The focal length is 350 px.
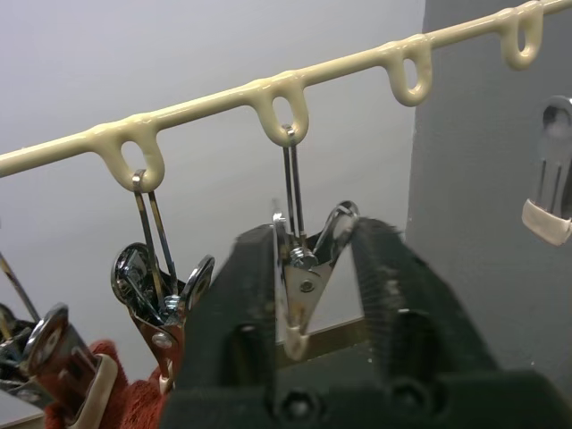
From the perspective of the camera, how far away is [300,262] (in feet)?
0.369

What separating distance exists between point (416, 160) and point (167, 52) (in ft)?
2.109

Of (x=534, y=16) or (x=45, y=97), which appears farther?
(x=45, y=97)

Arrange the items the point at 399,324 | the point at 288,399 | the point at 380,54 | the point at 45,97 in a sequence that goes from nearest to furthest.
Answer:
the point at 288,399
the point at 399,324
the point at 380,54
the point at 45,97

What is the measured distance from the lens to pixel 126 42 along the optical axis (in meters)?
0.637

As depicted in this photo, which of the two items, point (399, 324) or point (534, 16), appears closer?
point (399, 324)

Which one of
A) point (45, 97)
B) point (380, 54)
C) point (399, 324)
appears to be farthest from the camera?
point (45, 97)

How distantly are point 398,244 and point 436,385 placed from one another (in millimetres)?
42

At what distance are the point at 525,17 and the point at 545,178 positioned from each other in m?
0.083

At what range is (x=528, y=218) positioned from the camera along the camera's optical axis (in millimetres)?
180

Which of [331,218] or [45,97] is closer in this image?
[331,218]

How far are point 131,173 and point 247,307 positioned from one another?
73 millimetres

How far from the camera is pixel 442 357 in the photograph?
0.204ft

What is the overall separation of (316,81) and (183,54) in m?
0.651

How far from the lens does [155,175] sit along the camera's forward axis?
0.398ft

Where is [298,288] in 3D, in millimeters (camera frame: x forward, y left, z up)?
(116, -3, -25)

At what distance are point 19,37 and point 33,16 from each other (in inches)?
1.73

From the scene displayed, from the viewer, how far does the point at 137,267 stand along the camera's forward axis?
14.3 centimetres

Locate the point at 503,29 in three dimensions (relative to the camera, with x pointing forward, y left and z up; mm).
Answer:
(116, -70, 60)

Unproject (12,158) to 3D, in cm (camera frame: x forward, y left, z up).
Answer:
(9.4, 7.5, 1.4)

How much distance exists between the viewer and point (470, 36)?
11.6 cm

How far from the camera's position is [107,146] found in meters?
0.107

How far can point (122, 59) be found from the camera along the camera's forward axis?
0.646 meters
